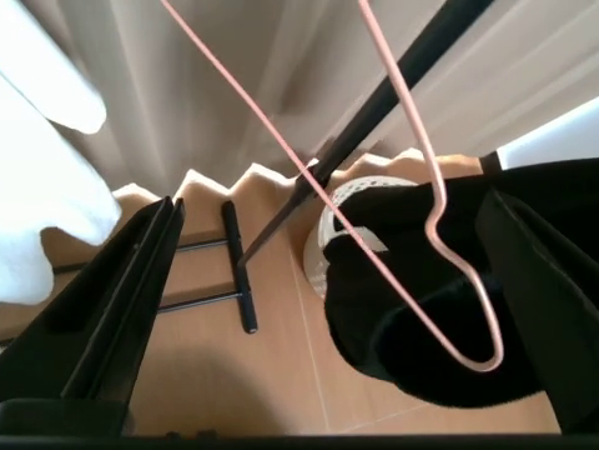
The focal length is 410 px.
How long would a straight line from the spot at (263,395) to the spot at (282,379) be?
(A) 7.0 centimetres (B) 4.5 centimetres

A

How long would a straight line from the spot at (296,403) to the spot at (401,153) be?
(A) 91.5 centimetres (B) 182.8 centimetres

A

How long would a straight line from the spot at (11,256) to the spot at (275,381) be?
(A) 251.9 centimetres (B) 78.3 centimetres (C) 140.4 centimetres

B

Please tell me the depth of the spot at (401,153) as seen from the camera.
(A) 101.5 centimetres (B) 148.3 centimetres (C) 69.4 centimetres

B

